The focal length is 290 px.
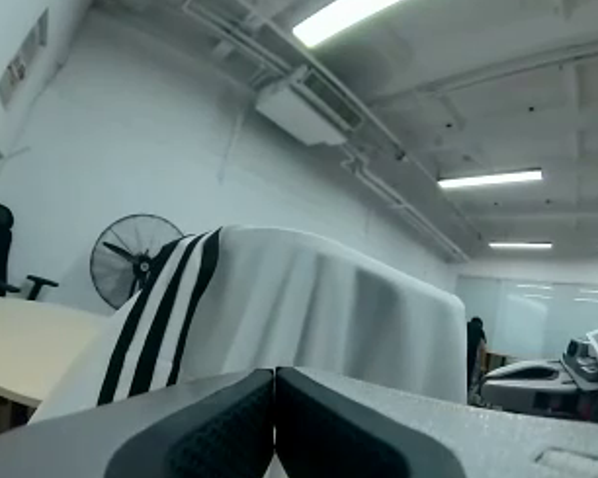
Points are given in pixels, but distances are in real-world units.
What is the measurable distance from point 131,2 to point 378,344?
3.124m

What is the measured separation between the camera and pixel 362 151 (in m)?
3.717

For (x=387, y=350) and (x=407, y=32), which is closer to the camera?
(x=387, y=350)

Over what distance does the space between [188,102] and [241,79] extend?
702 millimetres

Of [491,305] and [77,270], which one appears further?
[491,305]

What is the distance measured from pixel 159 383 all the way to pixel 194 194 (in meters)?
2.788

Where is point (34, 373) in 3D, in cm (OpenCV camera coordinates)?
(-70.7, 38.1, 59.3)

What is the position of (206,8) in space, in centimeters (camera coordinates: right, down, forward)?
(-76.6, -195.8, 202.1)

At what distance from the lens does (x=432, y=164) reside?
4.847 metres

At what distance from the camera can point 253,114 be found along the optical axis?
3161 mm

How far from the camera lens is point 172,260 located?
20.5 cm

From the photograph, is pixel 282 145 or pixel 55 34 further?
pixel 282 145

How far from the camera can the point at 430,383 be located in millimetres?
209

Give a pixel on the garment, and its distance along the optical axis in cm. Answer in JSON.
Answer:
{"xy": [298, 291], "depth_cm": 17.6}

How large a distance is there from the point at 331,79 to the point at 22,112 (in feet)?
8.453

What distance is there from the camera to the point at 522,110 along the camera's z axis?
301.0cm

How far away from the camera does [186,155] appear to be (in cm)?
265.7

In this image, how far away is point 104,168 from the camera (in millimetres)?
2137
